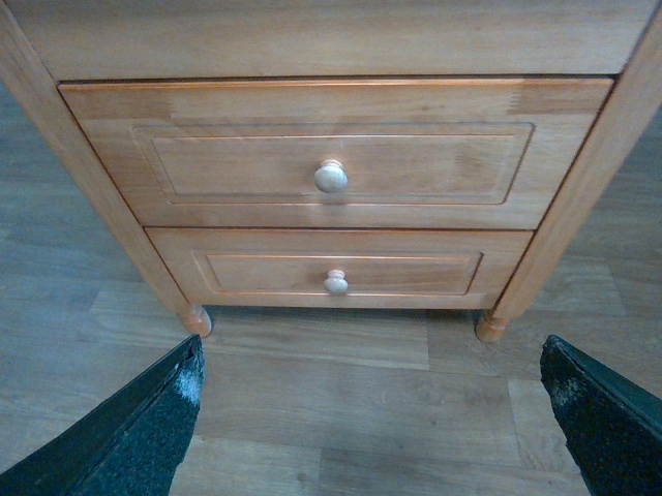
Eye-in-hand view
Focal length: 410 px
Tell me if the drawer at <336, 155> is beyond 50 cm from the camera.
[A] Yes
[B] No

B

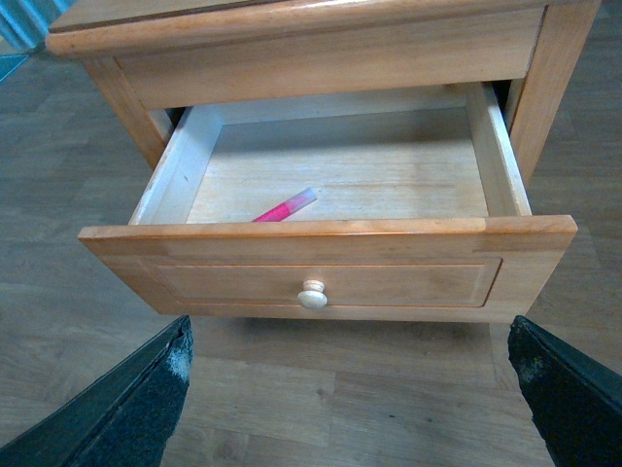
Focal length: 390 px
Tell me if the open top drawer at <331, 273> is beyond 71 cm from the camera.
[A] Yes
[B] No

B

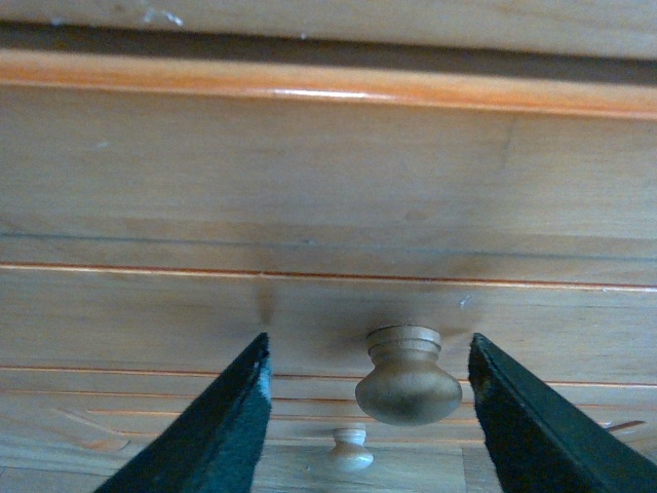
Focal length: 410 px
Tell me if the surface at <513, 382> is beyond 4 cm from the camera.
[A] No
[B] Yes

B

